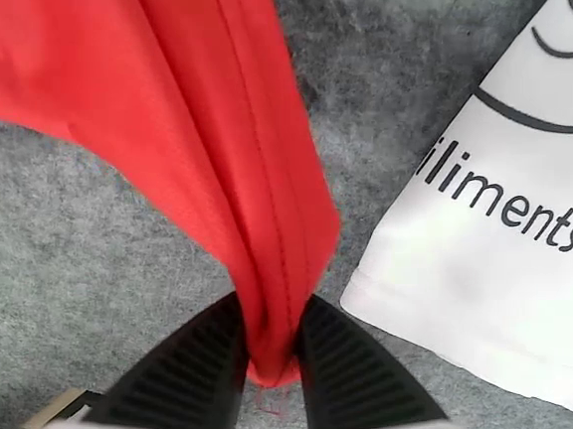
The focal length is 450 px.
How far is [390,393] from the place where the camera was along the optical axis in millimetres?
88

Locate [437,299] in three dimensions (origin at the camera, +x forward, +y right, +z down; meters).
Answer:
(0.195, 0.065, 0.037)

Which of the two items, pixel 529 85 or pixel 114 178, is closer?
pixel 529 85

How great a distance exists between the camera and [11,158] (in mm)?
207

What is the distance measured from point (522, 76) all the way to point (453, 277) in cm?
8.3

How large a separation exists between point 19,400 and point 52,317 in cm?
7.4

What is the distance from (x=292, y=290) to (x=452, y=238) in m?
0.095

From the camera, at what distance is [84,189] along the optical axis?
21.1cm

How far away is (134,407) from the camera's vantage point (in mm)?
83

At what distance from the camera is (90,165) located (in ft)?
0.677

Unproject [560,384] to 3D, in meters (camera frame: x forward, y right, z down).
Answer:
(0.216, 0.133, 0.083)

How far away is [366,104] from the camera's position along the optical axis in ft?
0.612

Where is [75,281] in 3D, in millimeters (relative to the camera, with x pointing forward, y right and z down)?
(234, -108, 34)

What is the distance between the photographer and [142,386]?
88mm

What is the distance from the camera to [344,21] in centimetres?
17.4

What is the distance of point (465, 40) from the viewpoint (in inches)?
6.85

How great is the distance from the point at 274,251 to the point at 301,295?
1.5 cm

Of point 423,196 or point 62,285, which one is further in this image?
point 62,285

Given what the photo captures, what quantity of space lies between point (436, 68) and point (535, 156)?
51 mm

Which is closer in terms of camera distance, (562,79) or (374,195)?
(562,79)
